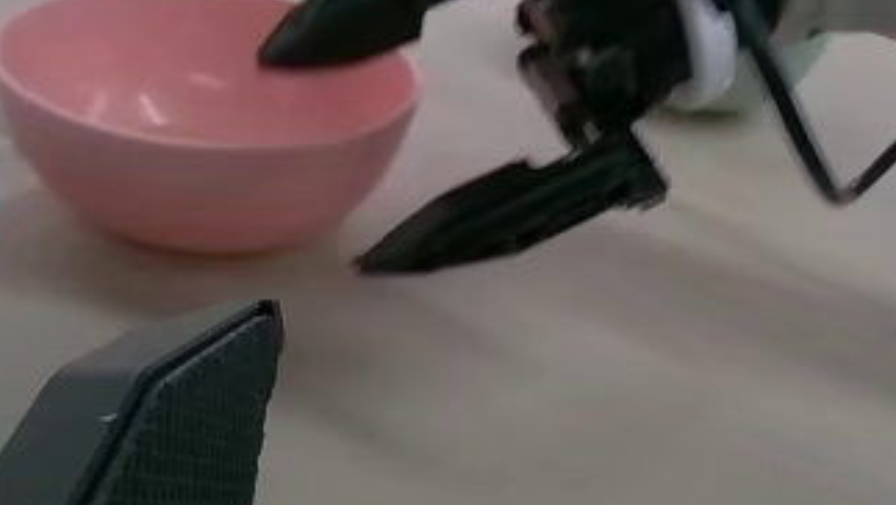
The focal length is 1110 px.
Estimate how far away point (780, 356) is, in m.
0.358
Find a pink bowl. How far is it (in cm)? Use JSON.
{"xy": [137, 95], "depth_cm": 39.2}
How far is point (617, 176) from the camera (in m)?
0.312
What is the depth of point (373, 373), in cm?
30.8
